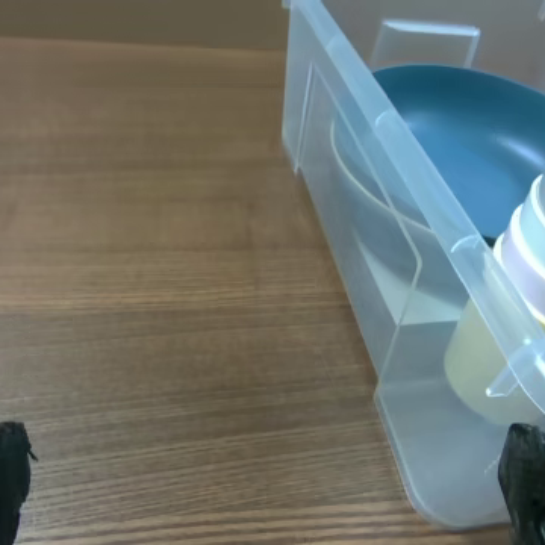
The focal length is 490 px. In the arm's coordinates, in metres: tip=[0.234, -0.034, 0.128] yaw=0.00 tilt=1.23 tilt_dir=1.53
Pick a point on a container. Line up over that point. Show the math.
Container: at (389, 288)
Spot straight below the gripper: below the image
Offset right in the image ≈ 0.073 m
Offset up in the image ≈ 0.125 m
Image right, in the arm's axes = (cos(yaw), sin(yaw)) = (cos(0.00), sin(0.00)) = (1.000, 0.000)
Image up, in the arm's axes = (-sin(yaw), cos(yaw)) = (0.000, 1.000)
Move = offset right × image right + offset up × image up = 0.073 × (1.000, 0.000) + 0.125 × (0.000, 1.000) = (0.073, 0.125) m
Goal = tip + move = (0.234, -0.034) + (0.073, 0.125) = (0.307, 0.091) m
Distance to move = √(0.073² + 0.125²) = 0.145 m
Lined up to begin with (within 0.02 m)? 0.145 ≥ 0.02, so no
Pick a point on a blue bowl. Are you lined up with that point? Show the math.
Blue bowl: at (479, 129)
Spot straight below the gripper: below the image
Offset right in the image ≈ 0.185 m
Offset up in the image ≈ 0.319 m
Image right, in the arm's axes = (cos(yaw), sin(yaw)) = (cos(0.00), sin(0.00)) = (1.000, 0.000)
Image up, in the arm's axes = (-sin(yaw), cos(yaw)) = (0.000, 1.000)
Move = offset right × image right + offset up × image up = 0.185 × (1.000, 0.000) + 0.319 × (0.000, 1.000) = (0.185, 0.319) m
Goal = tip + move = (0.234, -0.034) + (0.185, 0.319) = (0.419, 0.285) m
Distance to move = √(0.185² + 0.319²) = 0.369 m
Lined up (within 0.02 m)? 0.369 ≥ 0.02, so no
